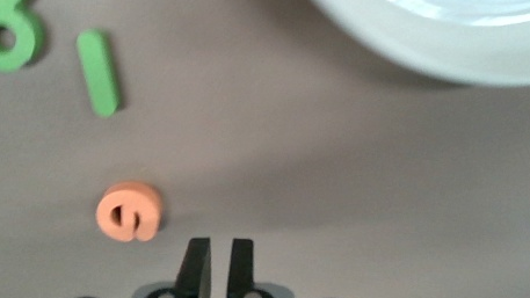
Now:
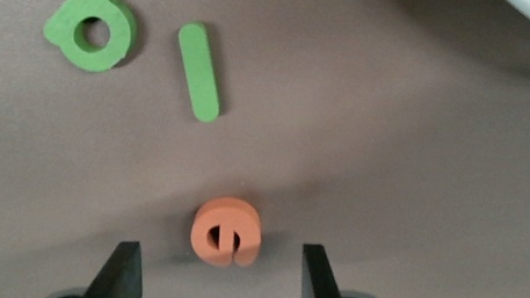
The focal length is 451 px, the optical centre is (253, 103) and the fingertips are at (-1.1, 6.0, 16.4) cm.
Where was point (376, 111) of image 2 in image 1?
[256, 109]
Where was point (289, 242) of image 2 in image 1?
[185, 220]
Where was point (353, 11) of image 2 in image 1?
[229, 19]
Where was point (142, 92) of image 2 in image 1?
[49, 89]
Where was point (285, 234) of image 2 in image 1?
[181, 213]
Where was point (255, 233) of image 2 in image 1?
[154, 213]
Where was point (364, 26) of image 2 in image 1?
[241, 33]
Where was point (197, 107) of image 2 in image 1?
[96, 104]
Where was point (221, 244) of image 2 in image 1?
[123, 222]
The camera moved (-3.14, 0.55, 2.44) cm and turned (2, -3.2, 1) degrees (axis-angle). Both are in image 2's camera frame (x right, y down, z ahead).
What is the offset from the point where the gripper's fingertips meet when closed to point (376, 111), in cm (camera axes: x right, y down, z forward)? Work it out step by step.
Same point in image 1: (256, 109)
Lens distortion: small
Without the rotation = (256, 109) rotated by (-2, 3.2, -1) degrees = (281, 125)
Disparity in x = 281 - 376 = -95 px
Pixels from centre = 281 - 253 = 28 px
Depth = (focal length * move right - pixels from centre * move ahead) / disparity = (451 * (-3.14) - 28 * 2.44) / (-95) = (-1416.14 - 68.32) / (-95) = -1484.46 / (-95) = 15.6 cm
Right of the camera = (x - centre x) * depth / focal length = (376 - 253) * 15.6 / 451 = 4.3 cm
Down from the camera = (y - centre y) * depth / focal length = (111 - 103) * 15.6 / 451 = 0.3 cm
From the fingertips = (right, down, depth) - fingertips = (4.3, 0.3, 15.6) - (-1.1, 6.0, 16.4) = (5.4, -5.7, -0.8) cm
If I closed now, would that point be between the fingertips? no
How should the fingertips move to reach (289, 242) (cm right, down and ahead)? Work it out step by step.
Same point in image 1: (185, 220)
Lens distortion: small
Without the rotation = (185, 220) rotated by (-2, 3.2, -1) degrees = (212, 237)
Disparity in x = 212 - 289 = -77 px
Pixels from centre = 212 - 253 = -41 px
Depth = (focal length * move right - pixels from centre * move ahead) / disparity = (451 * (-3.14) - (-41) * 2.44) / (-77) = (-1416.14 - (-100.04)) / (-77) = -1316.1 / (-77) = 17.1 cm
Right of the camera = (x - centre x) * depth / focal length = (289 - 253) * 17.1 / 451 = 1.4 cm
Down from the camera = (y - centre y) * depth / focal length = (242 - 103) * 17.1 / 451 = 5.3 cm
From the fingertips = (right, down, depth) - fingertips = (1.4, 5.3, 17.1) - (-1.1, 6.0, 16.4) = (2.5, -0.7, 0.7) cm
If I closed now, would that point be between the fingertips? maybe
